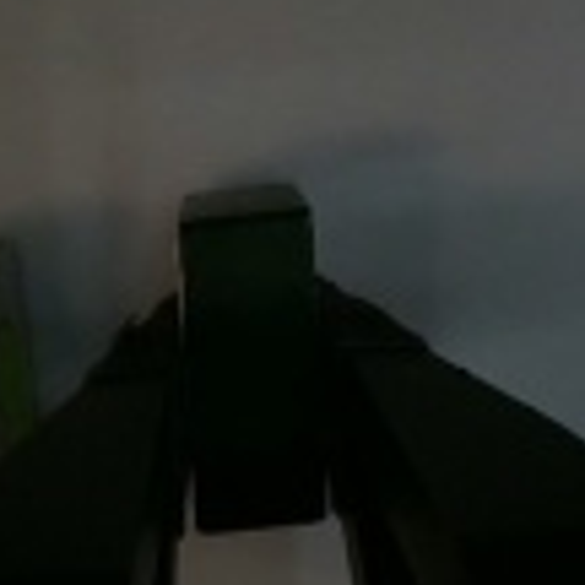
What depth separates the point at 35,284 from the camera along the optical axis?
0.165m

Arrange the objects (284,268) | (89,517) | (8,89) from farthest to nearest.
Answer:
1. (8,89)
2. (284,268)
3. (89,517)

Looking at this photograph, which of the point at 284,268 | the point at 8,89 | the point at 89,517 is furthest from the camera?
the point at 8,89

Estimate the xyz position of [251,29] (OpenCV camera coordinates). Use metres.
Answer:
(-0.008, -0.038, 0.162)

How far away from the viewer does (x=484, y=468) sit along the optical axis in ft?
0.293

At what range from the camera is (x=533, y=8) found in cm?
16.4

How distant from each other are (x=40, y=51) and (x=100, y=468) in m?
0.089

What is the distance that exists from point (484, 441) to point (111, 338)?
0.093 meters

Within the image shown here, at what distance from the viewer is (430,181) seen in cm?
16.7

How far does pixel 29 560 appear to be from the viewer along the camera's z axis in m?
0.076

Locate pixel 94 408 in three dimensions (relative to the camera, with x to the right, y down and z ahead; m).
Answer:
(-0.024, 0.011, 0.103)

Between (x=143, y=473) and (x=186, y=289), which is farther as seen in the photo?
(x=186, y=289)

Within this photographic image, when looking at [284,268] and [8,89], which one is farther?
[8,89]

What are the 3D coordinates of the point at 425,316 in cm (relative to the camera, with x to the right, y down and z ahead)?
(2.6, 0.3, 17.1)

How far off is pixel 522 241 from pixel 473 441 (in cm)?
8.2

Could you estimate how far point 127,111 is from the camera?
0.162 m

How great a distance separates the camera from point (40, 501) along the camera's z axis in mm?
85

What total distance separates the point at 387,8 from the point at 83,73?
0.059m

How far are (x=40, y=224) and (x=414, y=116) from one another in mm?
75

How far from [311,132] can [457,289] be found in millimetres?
37

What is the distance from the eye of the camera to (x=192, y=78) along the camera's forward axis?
0.532 ft

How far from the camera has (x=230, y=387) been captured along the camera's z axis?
12.9 cm

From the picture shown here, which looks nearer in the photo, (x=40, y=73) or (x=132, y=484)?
(x=132, y=484)
